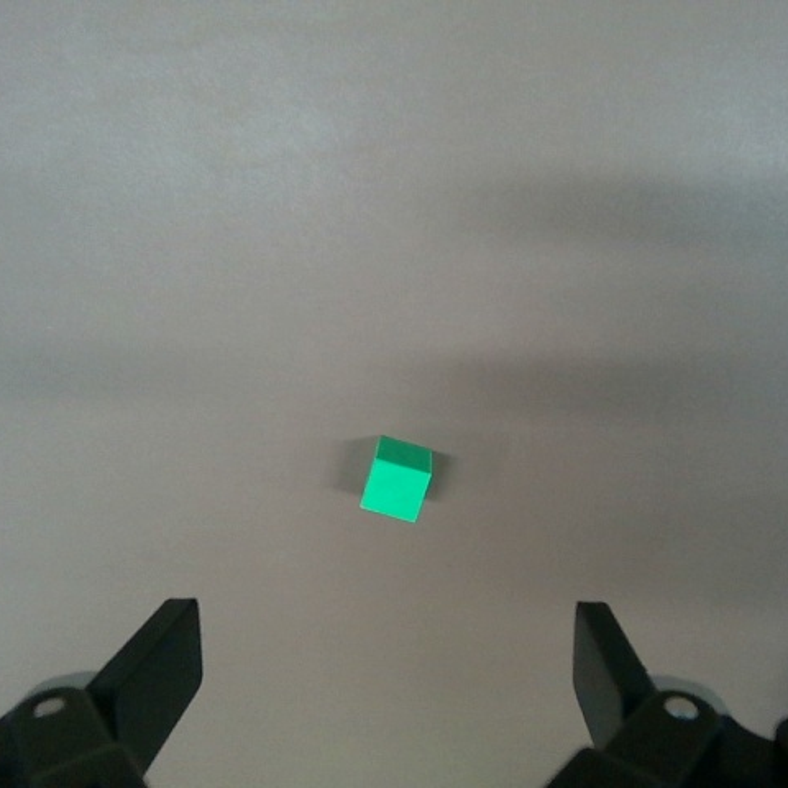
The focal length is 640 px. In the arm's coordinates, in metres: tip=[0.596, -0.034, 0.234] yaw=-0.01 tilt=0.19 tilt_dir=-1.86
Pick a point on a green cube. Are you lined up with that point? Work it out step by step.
Green cube: pixel (401, 471)
Spot straight below the gripper: (432, 399)
Error right in the picture ~ -0.019 m
Error up in the picture ~ -0.036 m
Picture right, in the arm's axes = (cos(yaw), sin(yaw)) = (cos(-0.01), sin(-0.01)) = (1.000, -0.010)
Picture up, in the arm's axes = (-sin(yaw), cos(yaw)) = (0.010, 1.000)
Move = error right * picture right + error up * picture up = -0.019 * (1.000, -0.010) + (-0.036) * (0.010, 1.000) = (-0.019, -0.036) m
New position = tip + move = (0.596, -0.034) + (-0.019, -0.036) = (0.577, -0.070) m
Distance to move = sqrt((-0.019)**2 + (-0.036)**2) = 0.041 m
Lined up (within 0.02 m)? 0.041 >= 0.02, so no
